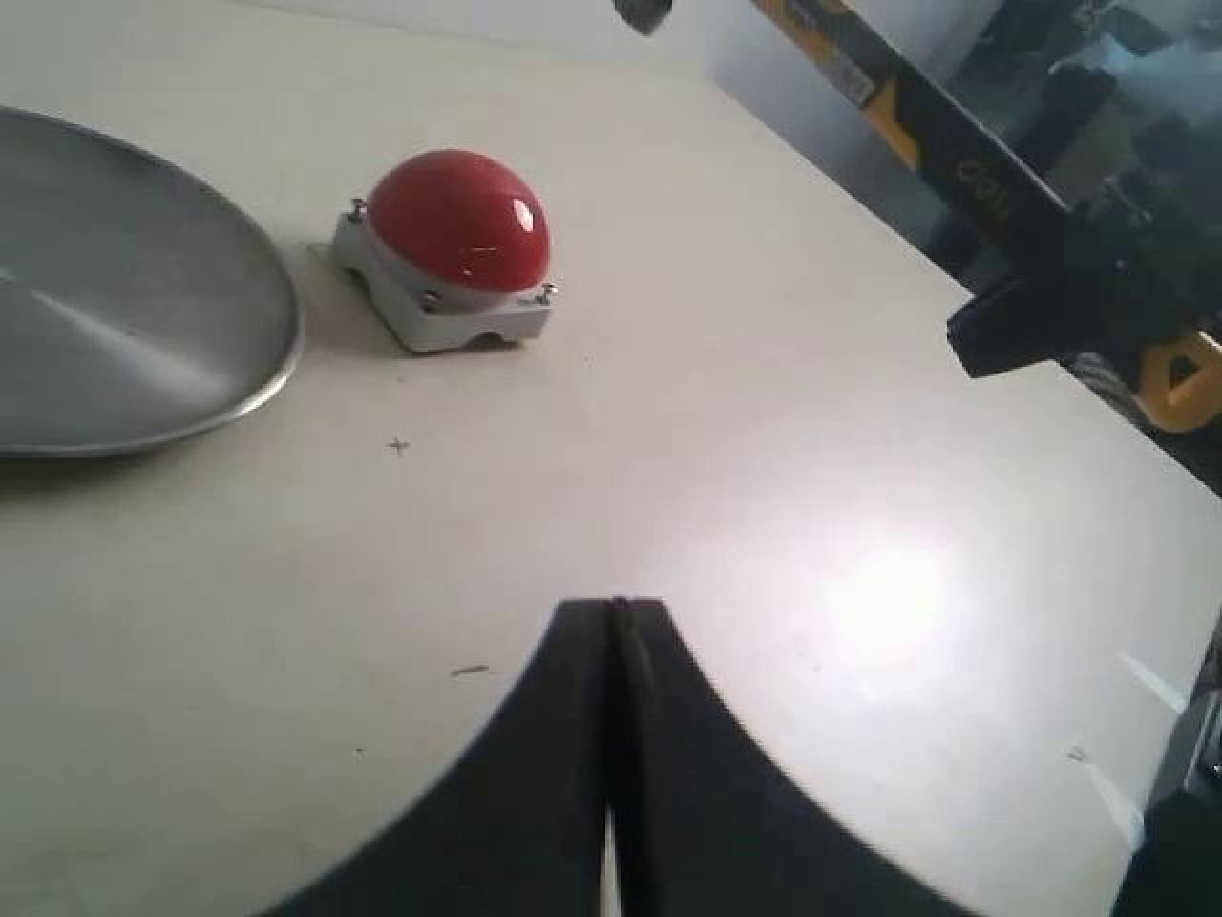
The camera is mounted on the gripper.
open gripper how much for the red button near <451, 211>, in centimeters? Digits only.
8.5

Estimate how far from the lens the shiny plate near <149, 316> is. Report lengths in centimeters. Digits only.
37.3

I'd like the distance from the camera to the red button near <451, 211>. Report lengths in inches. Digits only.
16.8

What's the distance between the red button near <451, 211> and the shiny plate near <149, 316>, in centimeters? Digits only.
13.3

